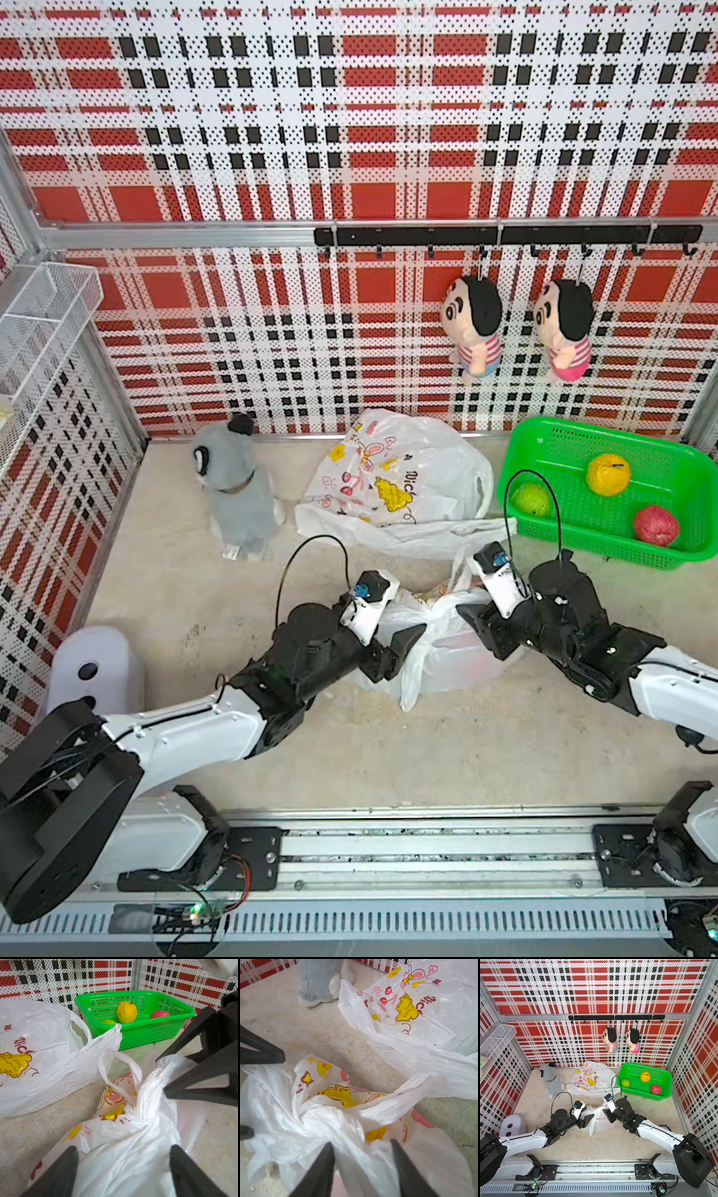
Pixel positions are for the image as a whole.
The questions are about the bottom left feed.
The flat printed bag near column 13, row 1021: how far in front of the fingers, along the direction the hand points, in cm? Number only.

27.0

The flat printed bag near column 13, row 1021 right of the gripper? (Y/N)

N

